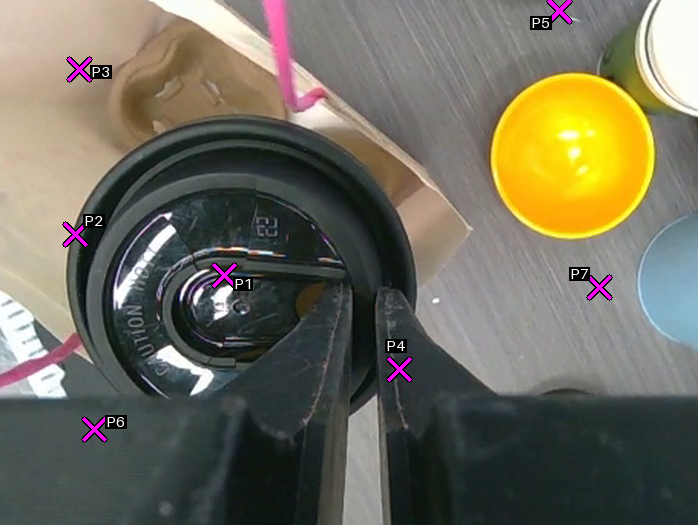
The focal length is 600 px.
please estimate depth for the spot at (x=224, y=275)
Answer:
approximately 14.5 cm
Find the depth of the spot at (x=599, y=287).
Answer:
approximately 46.8 cm
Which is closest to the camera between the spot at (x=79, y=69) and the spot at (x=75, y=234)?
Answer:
the spot at (x=75, y=234)
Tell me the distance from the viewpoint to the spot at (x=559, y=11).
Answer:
approximately 43.9 cm
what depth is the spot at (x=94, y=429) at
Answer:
approximately 3.4 cm
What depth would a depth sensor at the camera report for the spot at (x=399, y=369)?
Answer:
approximately 8.9 cm
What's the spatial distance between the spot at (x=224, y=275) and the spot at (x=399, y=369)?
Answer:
approximately 6.8 cm
